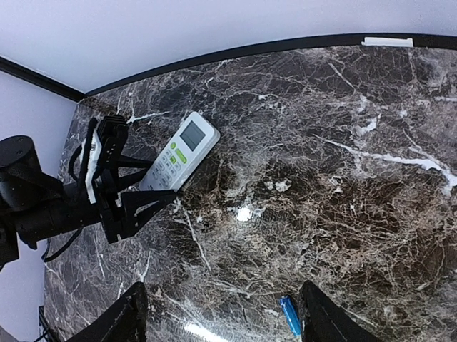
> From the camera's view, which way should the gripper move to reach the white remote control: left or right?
Left
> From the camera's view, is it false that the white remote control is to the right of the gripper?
Yes
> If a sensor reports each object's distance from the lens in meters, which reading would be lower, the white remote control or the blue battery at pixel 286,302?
The blue battery
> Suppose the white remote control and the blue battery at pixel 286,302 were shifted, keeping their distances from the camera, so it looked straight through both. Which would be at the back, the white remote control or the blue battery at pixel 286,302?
The white remote control
